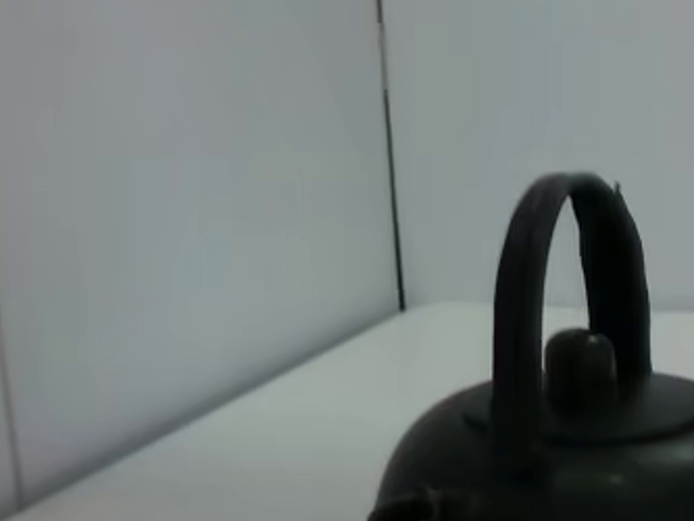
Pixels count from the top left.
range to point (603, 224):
417 mm
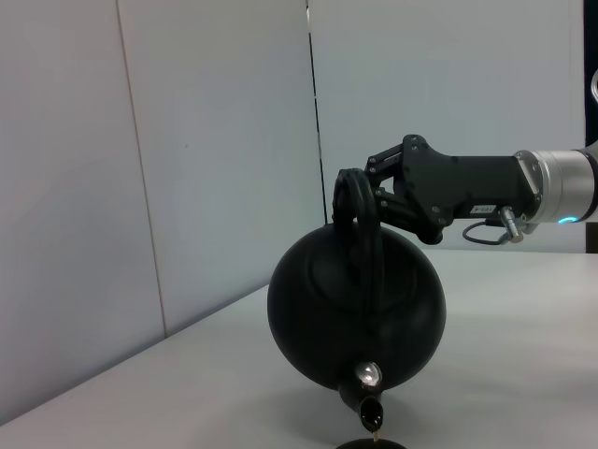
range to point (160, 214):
662 mm
